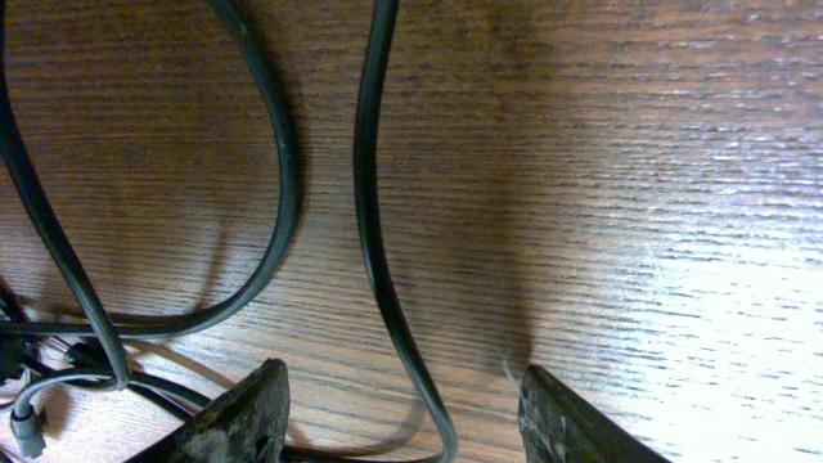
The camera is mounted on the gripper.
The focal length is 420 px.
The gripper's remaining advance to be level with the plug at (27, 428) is 2 inches.
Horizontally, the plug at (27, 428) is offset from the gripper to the left.
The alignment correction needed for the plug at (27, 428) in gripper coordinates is 6 inches left and 3 inches down.
